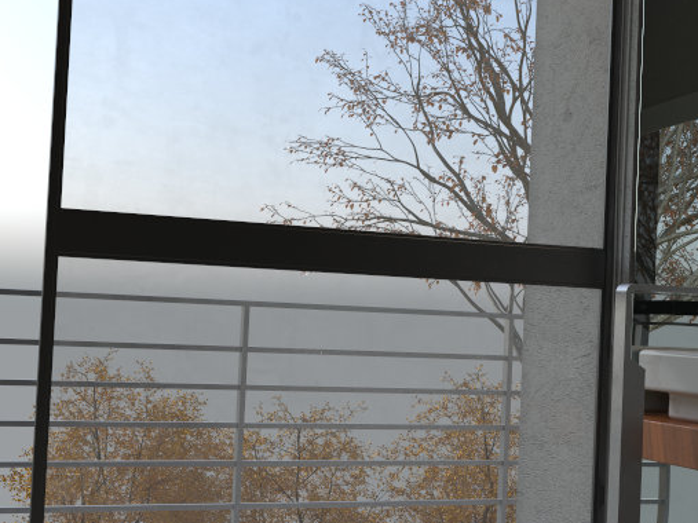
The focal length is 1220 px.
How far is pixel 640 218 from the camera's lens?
2.73m

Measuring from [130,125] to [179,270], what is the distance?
0.64 meters

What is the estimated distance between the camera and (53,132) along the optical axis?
7.79 feet

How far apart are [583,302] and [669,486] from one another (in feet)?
14.4

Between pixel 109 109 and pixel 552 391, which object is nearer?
pixel 109 109

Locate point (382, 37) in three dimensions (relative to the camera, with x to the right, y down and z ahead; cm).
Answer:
(13, -91, 496)

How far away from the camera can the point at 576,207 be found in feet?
23.1

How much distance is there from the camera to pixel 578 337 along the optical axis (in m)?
6.59

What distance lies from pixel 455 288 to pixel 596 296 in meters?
2.07

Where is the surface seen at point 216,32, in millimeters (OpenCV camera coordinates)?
(-532, -924, 4969)

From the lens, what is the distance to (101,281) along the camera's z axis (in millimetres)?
4902

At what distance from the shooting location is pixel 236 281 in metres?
4.83

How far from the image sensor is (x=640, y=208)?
273 centimetres

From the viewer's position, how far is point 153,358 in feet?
15.6

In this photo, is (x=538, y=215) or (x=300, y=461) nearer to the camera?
(x=538, y=215)

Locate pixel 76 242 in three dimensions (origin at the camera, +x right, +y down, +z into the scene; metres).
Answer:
(-0.53, -0.04, 2.39)

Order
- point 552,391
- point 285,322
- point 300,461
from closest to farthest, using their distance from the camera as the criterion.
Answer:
1. point 285,322
2. point 552,391
3. point 300,461

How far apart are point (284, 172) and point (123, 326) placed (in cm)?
88

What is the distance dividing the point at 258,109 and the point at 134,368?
113cm

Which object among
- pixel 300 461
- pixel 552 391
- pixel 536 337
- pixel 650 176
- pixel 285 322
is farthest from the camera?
pixel 300 461

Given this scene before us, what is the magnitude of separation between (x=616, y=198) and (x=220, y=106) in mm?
2472

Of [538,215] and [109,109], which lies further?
[538,215]

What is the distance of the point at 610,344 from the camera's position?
2.79 m
